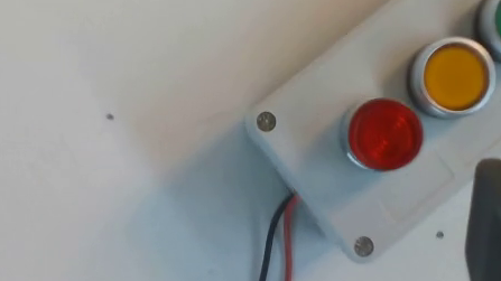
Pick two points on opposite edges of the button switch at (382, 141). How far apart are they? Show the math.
True size ≈ 2.6 cm
Edge pixels: (382, 97), (382, 171)
Size in the image = 171 - 97 = 74 px
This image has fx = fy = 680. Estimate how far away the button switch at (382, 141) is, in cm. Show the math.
Distance from the camera = focal length * true size / size in the image = 680 * 2.6 / 74 = 23.9 cm
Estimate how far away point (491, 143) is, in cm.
26.8
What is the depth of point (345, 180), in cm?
26.4
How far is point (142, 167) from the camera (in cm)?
33.1
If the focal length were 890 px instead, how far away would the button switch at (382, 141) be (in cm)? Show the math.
Distance from the camera = focal length * true size / size in the image = 890 * 2.6 / 74 = 31.3 cm
